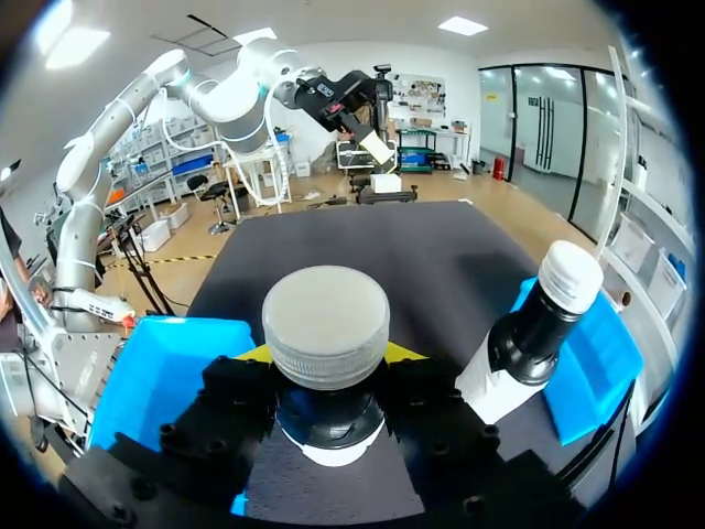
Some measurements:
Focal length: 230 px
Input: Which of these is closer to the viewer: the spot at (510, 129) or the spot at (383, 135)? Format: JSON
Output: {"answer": "spot at (383, 135)"}
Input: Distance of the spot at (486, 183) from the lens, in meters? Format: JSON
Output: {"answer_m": 3.27}
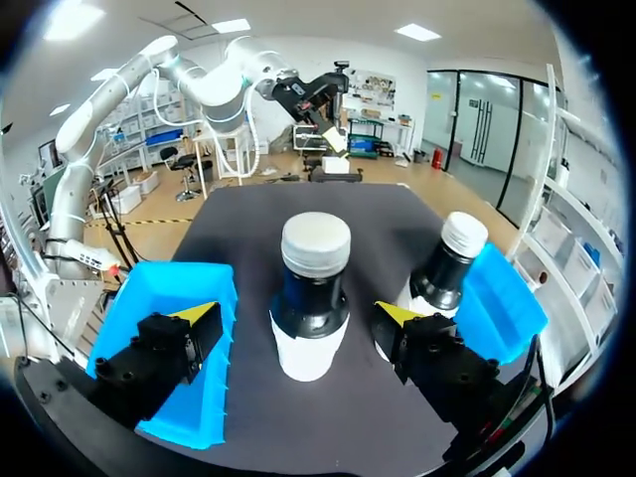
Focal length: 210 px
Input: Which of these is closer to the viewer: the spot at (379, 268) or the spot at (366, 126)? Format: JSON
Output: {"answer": "spot at (379, 268)"}
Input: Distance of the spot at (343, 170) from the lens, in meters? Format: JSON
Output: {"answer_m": 2.53}
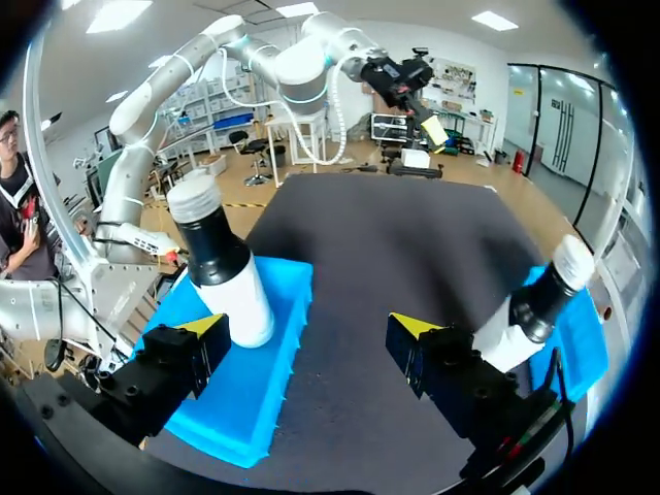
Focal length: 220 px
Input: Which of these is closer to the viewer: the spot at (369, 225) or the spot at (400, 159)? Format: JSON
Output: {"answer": "spot at (369, 225)"}
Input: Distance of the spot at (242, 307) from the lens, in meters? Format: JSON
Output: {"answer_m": 0.19}
